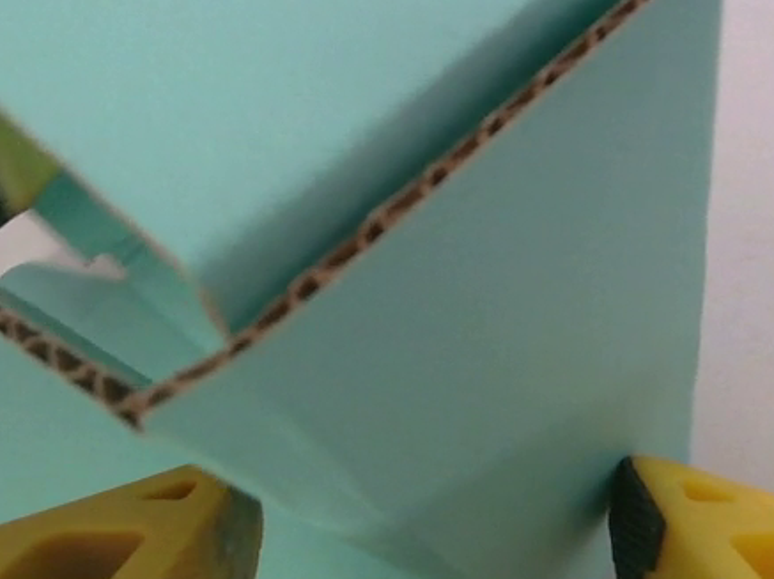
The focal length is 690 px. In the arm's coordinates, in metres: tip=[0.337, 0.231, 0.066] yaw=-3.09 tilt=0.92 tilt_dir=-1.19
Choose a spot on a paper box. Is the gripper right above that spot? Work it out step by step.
Paper box: pixel (482, 344)
Spot straight below the gripper: (536, 507)
Error right in the image ≈ 0.019 m, after correcting for the viewing angle (in raw pixels, the point is left of the landing spot)
Error up in the image ≈ 0.011 m
Image right, in the arm's axes = (cos(yaw), sin(yaw)) = (cos(-3.09), sin(-3.09)) = (-0.999, -0.052)
Image up, in the arm's axes = (-sin(yaw), cos(yaw)) = (0.052, -0.999)
Move = error right · image right + error up · image up = 0.019 · (-0.999, -0.052) + 0.011 · (0.052, -0.999) = (-0.018, -0.012) m
Goal = tip + move = (0.337, 0.231) + (-0.018, -0.012) = (0.319, 0.219) m
Distance to move = √((-0.018)² + (-0.012)²) = 0.022 m
Lined up (within 0.02 m)? 0.022 ≥ 0.02, so no
